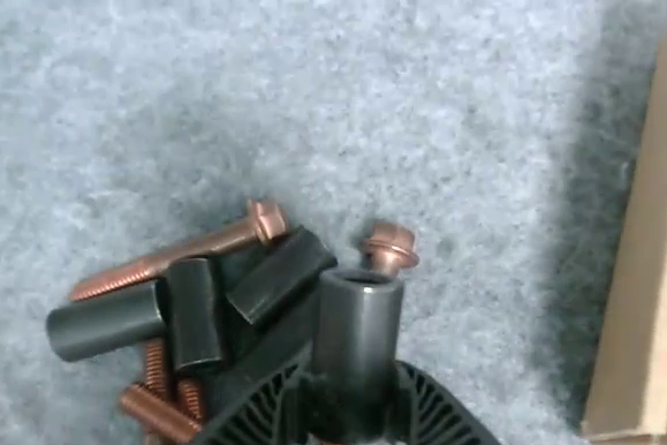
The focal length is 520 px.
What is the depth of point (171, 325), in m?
0.156
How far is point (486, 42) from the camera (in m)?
0.202
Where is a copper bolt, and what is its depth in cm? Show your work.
Location: (391, 242)
Opposite edges: (365, 241), (419, 258)
Size in pixels = √((419 − 365)² + (258 − 241)²) = 57 px
Actual size ≈ 1.8 cm
Distance from the camera = focal length × actual size ÷ size in pixels = 520 × 1.8 ÷ 57 = 16.4 cm
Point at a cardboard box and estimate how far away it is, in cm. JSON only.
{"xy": [659, 404], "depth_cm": 11.5}
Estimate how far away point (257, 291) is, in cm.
15.4
